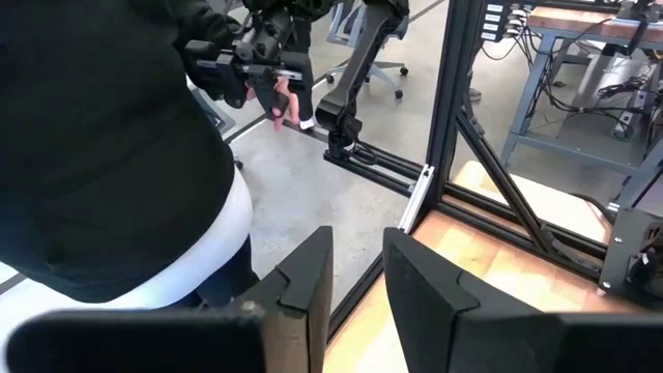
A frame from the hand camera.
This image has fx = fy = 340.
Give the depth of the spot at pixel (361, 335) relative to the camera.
Approximately 52.3cm.
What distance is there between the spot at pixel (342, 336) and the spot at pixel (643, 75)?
approx 265.4cm
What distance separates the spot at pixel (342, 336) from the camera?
That's 52.5cm.
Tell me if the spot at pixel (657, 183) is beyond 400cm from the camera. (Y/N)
N
